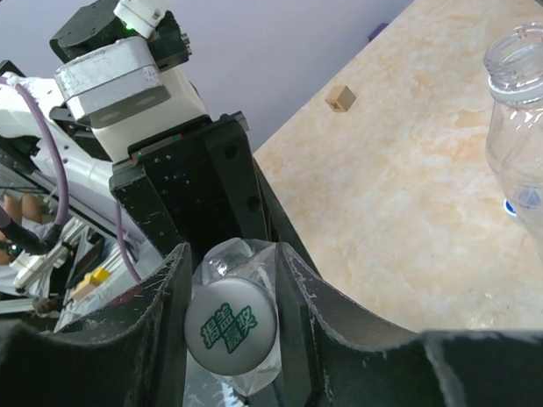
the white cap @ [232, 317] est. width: 2.8 centimetres
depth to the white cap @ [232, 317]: 11.4 centimetres
